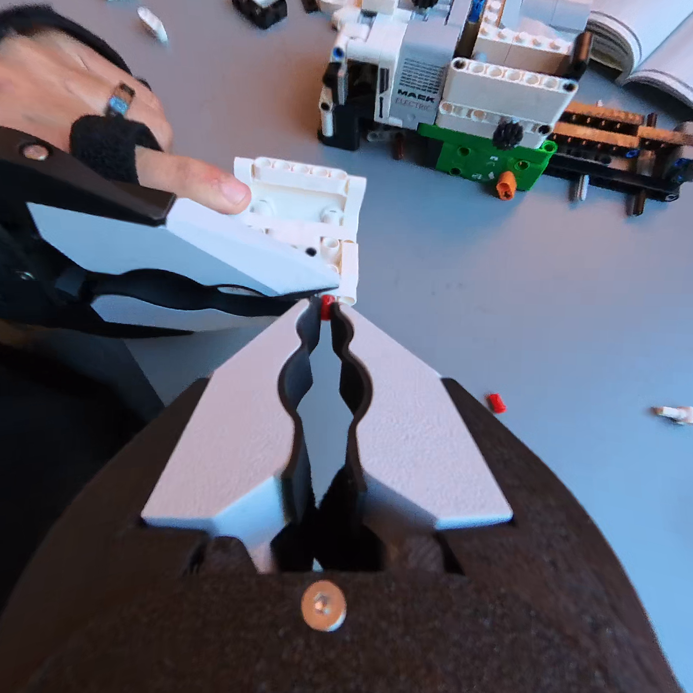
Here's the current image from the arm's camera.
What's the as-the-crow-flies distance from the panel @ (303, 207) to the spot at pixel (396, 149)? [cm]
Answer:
10.3
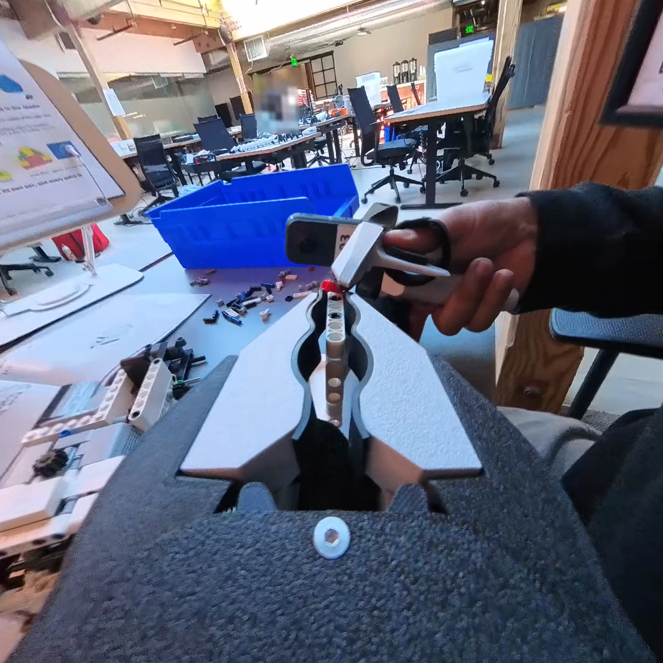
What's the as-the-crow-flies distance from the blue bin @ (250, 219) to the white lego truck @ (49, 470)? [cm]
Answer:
35.7
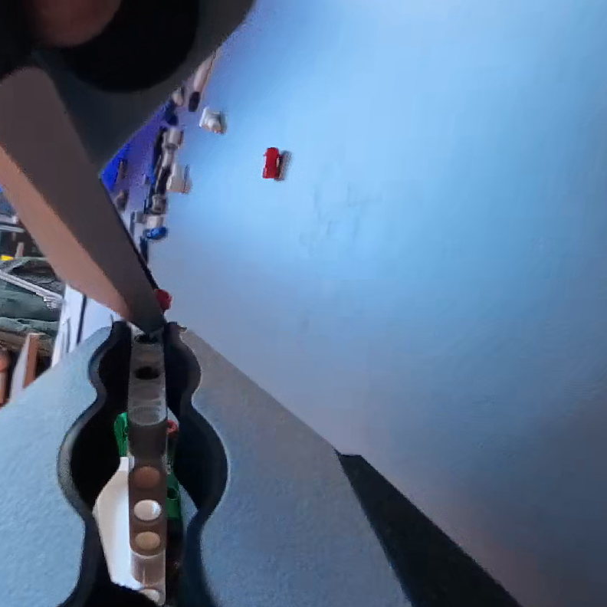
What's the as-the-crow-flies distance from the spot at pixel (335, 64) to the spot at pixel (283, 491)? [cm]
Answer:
15.5
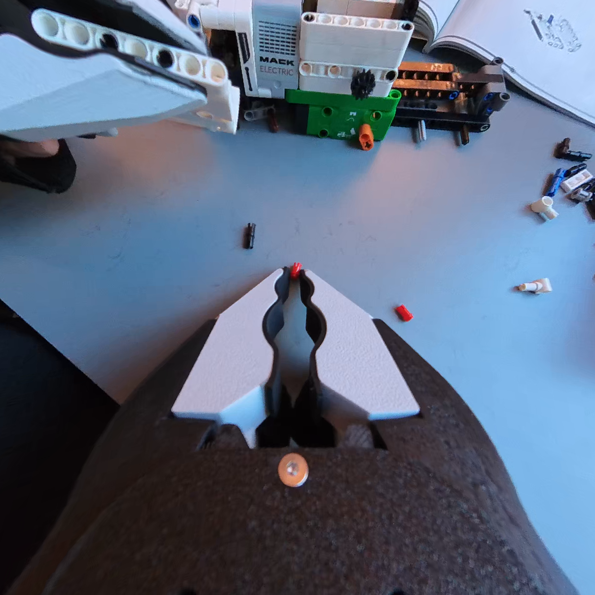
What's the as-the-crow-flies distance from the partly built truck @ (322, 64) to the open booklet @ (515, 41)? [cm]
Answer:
19.7
